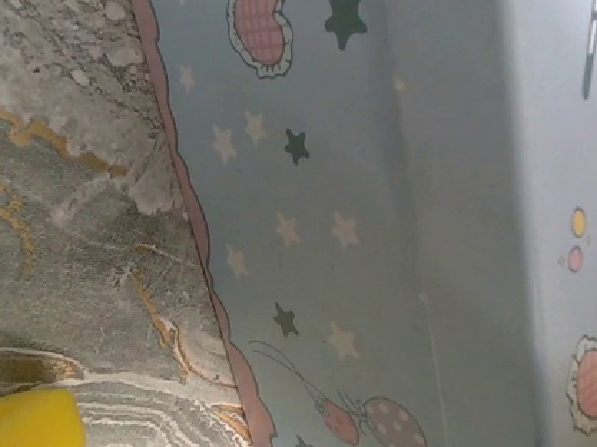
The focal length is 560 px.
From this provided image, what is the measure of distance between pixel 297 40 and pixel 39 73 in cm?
5.2

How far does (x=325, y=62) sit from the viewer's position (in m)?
0.06

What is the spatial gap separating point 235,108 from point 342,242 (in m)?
0.03

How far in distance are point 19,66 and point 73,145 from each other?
0.01 m

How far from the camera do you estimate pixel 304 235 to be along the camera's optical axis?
77 millimetres

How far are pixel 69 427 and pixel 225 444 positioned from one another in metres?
0.04

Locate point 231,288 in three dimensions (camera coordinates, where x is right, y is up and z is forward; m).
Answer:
(-0.012, -0.012, 0.104)

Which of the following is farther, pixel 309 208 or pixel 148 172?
pixel 148 172

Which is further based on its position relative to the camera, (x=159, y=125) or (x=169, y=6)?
(x=159, y=125)

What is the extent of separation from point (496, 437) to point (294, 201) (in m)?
0.04

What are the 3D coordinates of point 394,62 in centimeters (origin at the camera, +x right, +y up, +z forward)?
(1.0, 1.6, 5.5)

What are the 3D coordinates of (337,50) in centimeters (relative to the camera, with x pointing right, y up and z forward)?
(0.4, 1.9, 6.1)

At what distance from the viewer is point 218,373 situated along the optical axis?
0.12 metres

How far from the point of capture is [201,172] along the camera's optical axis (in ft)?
0.31

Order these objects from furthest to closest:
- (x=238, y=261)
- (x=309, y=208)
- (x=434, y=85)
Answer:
(x=238, y=261)
(x=309, y=208)
(x=434, y=85)

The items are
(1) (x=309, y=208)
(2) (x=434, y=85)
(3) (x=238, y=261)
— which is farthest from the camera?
(3) (x=238, y=261)

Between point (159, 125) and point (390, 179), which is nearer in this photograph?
point (390, 179)

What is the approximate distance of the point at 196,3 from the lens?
0.257 ft

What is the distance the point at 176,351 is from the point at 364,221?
0.213ft

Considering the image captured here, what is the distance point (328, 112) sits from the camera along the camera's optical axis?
2.55 inches

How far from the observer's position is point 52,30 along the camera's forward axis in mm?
95

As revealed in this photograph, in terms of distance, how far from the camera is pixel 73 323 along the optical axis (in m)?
0.10

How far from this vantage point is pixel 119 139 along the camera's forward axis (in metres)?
0.10
